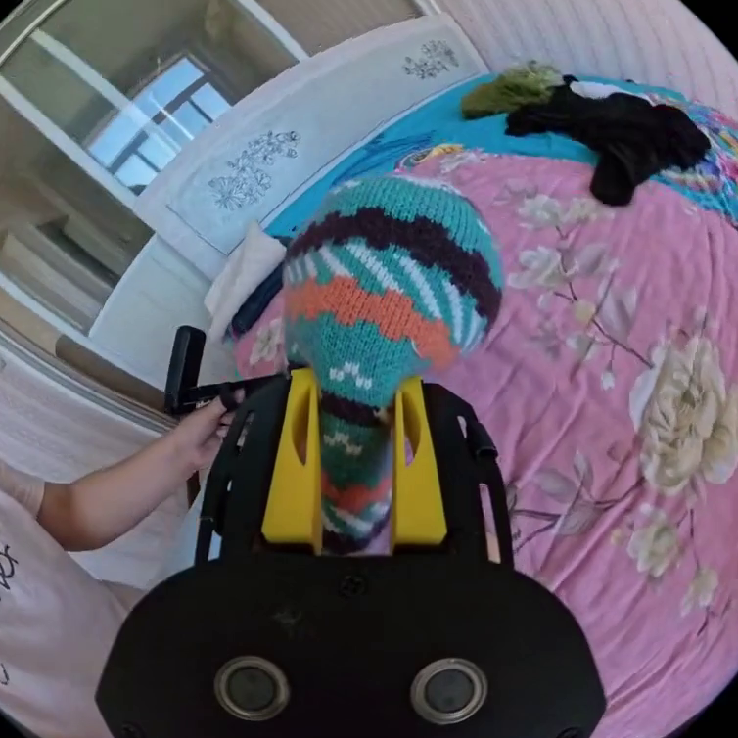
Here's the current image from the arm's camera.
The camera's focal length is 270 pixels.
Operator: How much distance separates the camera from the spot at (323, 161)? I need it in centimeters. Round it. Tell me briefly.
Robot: Seen from the camera, the spot at (323, 161) lies at a depth of 87 cm.
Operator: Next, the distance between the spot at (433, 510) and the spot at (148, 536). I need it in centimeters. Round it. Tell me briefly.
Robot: The distance of the spot at (433, 510) from the spot at (148, 536) is about 139 cm.
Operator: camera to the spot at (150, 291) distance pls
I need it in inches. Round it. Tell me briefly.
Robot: The spot at (150, 291) is at a depth of 36 in.
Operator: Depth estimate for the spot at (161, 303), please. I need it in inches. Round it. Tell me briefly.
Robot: The depth of the spot at (161, 303) is 38 in.
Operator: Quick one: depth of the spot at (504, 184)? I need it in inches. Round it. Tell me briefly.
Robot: Looking through the camera, the spot at (504, 184) is about 16 in away.
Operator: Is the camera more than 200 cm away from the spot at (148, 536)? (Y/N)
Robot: N
